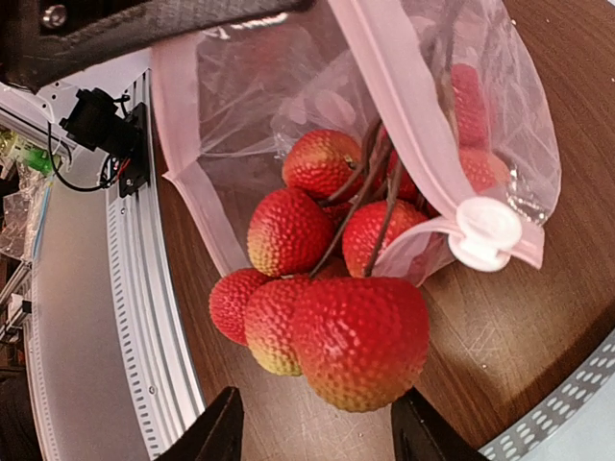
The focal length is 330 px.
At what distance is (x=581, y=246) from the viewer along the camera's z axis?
0.685 feet

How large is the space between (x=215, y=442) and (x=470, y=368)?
22.4 centimetres

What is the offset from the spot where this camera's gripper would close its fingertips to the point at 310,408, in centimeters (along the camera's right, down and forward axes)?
(-0.3, 10.8, 17.1)

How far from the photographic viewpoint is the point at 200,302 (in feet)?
1.132

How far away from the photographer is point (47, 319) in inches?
19.60

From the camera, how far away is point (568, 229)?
217 mm

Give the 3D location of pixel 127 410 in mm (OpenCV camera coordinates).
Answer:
(-251, 247, 346)

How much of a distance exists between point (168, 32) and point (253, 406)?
31.6 cm

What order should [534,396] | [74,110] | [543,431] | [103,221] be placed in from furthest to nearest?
[103,221], [74,110], [534,396], [543,431]

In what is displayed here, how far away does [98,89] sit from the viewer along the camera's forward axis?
0.388 metres

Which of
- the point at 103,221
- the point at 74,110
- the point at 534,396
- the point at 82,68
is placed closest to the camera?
the point at 82,68

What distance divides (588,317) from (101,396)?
0.599 metres

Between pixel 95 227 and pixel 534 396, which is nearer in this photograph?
pixel 534 396

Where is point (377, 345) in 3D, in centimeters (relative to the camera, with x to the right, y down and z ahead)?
(1.4, 2.6, 6.9)

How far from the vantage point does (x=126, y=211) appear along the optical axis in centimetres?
45.3

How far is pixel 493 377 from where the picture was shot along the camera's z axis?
0.698 ft

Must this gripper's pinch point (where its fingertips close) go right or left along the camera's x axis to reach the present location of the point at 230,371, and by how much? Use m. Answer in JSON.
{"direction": "left", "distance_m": 0.086}

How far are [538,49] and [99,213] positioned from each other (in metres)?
0.692

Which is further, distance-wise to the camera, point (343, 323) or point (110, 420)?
point (110, 420)

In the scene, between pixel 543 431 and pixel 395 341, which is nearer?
pixel 395 341

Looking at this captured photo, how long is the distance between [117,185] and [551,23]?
0.685 metres

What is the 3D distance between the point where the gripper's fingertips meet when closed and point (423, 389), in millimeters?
182

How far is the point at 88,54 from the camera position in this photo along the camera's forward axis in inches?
2.24

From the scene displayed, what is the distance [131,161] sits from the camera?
1.557 feet

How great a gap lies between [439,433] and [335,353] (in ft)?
0.104

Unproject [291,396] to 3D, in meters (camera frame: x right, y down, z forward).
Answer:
(-0.019, 0.155, 0.274)

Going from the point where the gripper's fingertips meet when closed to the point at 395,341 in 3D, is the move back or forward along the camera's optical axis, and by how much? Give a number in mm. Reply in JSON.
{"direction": "back", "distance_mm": 23}
